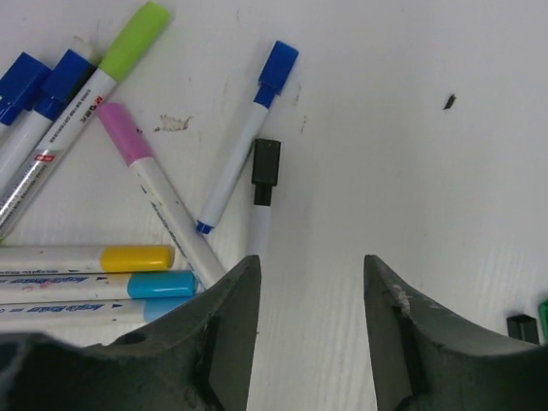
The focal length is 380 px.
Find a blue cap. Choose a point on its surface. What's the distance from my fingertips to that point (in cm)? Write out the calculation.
Where the fingertips would meet: pixel (310, 263), depth ≈ 14.9 cm
Blue cap: pixel (282, 59), depth ≈ 19.0 cm
Forward = object depth - fingertip depth = 19.0 - 14.9 = 4.1 cm
Right of the fingertips ≈ -1.5 cm
Down from the fingertips ≈ -9.7 cm
Straight-line distance = √(forward² + right² + down²) = √(4.1² + (-1.5)² + (-9.7)²) = 10.6 cm
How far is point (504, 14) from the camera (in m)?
0.218
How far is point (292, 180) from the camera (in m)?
0.203
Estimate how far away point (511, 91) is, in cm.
22.1
